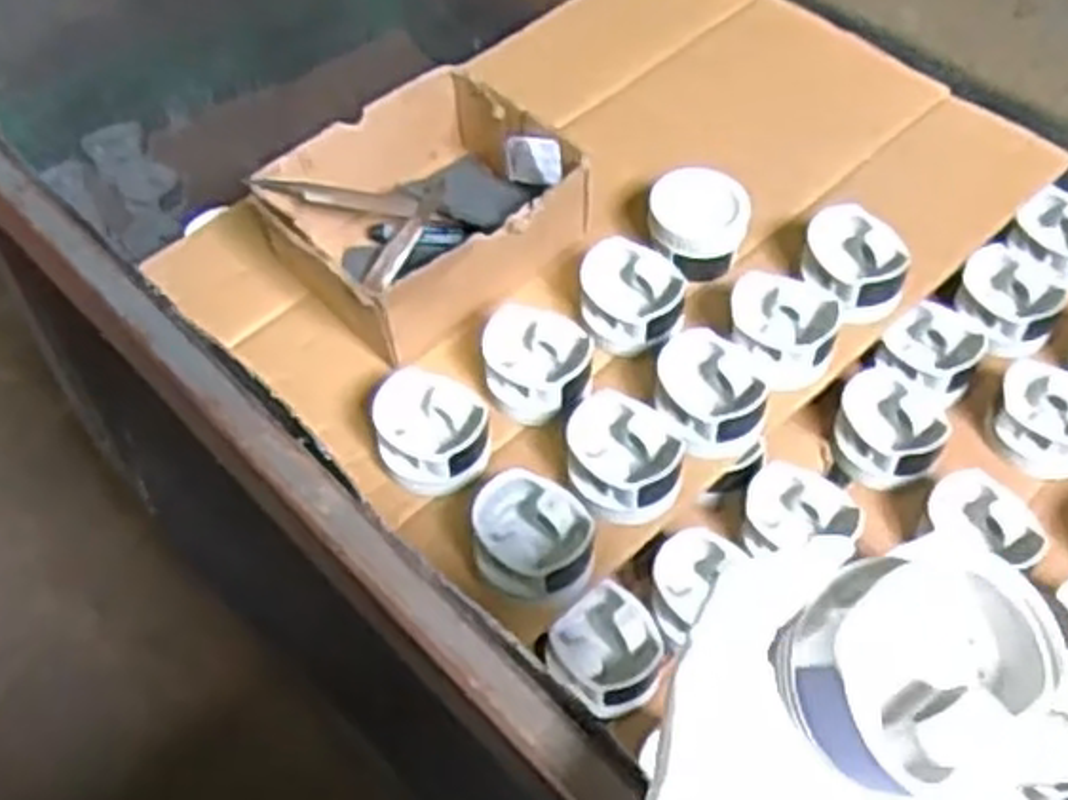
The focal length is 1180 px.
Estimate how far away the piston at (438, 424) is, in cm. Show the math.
Endpoints: (425, 369), (426, 496)
Actual size: about 8.7 cm
Apparent size = sqrt((426 - 425)^2 + (496 - 369)^2) = 127 px
Distance from the camera = focal length * actual size / apparent size = 1180 * 8.7 / 127 = 80.8 cm
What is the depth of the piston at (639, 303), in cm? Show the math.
Endpoints: (623, 236), (623, 356)
Actual size: about 8.9 cm
Apparent size = 356 - 236 = 120 px
Distance from the camera = focal length * actual size / apparent size = 1180 * 8.9 / 120 = 87.5 cm
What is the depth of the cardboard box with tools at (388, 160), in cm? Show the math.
Endpoints: (306, 287), (541, 123)
Actual size: about 22.0 cm
Apparent size = sqrt((541 - 306)^2 + (287 - 123)^2) = 287 px
Distance from the camera = focal length * actual size / apparent size = 1180 * 22.0 / 287 = 90.5 cm
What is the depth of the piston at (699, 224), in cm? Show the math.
Endpoints: (700, 166), (700, 282)
Actual size: about 8.8 cm
Apparent size = 282 - 166 = 116 px
Distance from the camera = focal length * actual size / apparent size = 1180 * 8.8 / 116 = 89.5 cm
